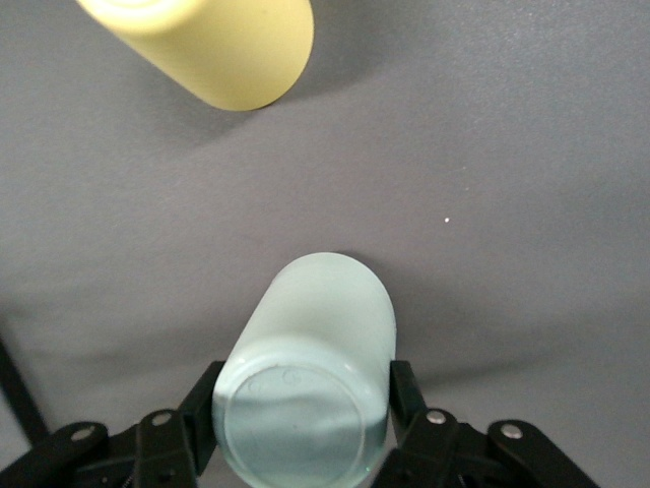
The point at <538, 243> appears at a camera distance of nineteen centimetres.
In this image, the depth of the point at <506, 341> is roughly twenty centimetres.
As far as I can tell, the point at <587, 178> is eighteen centimetres from the camera.
Between the point at <176, 136> and the point at <538, 243>, the distance is nineteen centimetres.
